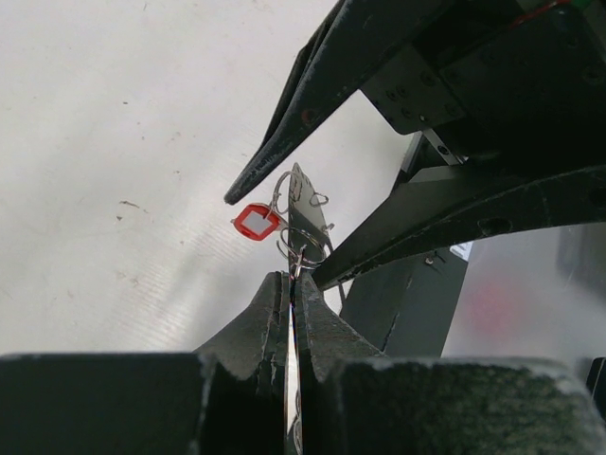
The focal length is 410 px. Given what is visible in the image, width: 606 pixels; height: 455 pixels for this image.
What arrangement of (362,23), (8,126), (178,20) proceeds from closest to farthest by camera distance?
(362,23)
(8,126)
(178,20)

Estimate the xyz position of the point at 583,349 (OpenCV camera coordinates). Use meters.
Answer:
(0.374, 0.162, 0.544)

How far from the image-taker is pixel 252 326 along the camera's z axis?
0.09 meters

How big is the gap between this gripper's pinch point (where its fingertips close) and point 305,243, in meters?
0.04

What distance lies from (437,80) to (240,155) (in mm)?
316

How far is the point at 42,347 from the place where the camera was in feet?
1.07

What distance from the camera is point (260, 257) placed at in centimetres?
42.0

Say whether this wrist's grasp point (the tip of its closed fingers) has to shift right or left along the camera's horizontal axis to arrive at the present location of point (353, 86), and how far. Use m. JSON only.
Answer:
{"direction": "right", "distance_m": 0.020}

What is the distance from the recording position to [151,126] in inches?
16.53

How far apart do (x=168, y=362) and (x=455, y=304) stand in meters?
0.50

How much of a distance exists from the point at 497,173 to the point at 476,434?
0.430 feet

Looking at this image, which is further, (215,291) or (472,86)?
(215,291)

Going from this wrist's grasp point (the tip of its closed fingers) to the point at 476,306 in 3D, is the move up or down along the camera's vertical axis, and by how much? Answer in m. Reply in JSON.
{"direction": "down", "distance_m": 0.077}

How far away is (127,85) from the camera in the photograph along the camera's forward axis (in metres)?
0.42

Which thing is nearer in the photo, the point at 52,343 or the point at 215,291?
the point at 52,343

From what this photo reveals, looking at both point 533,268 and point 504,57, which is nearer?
point 504,57

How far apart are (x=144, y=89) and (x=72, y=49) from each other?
0.262ft

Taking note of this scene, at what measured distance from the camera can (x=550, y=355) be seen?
1.708 feet

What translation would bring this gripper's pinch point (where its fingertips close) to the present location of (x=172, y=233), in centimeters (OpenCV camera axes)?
(-12.2, -1.4, 24.5)

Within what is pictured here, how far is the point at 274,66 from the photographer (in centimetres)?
49.9

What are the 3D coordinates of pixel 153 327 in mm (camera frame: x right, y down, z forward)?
(-132, 89, 362)

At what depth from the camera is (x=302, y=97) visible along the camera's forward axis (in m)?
0.14

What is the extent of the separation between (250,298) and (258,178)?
25.4cm

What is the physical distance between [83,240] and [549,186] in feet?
1.19

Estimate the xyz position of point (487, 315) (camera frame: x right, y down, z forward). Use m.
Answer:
(0.225, 0.107, 0.503)

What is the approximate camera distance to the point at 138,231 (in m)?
0.38

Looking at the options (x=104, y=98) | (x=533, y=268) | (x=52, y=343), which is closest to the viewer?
(x=52, y=343)
